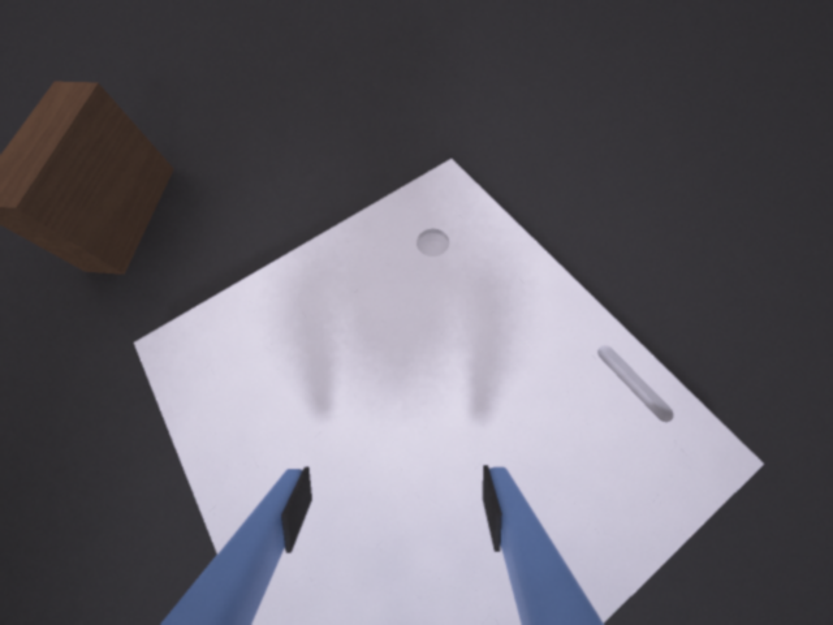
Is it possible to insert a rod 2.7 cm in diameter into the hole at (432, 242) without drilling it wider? Nope.
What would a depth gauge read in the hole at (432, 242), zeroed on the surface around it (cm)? 0.4
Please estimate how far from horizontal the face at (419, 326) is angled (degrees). 0
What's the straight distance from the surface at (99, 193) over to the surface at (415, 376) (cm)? 21.6
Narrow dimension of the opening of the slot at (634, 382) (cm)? 0.8
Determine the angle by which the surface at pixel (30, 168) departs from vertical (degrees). 90
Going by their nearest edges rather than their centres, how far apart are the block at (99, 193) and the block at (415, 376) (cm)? 6.9
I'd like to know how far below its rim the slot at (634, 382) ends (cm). 0.7
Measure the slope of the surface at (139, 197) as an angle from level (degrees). 90
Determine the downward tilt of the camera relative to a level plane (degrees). 67
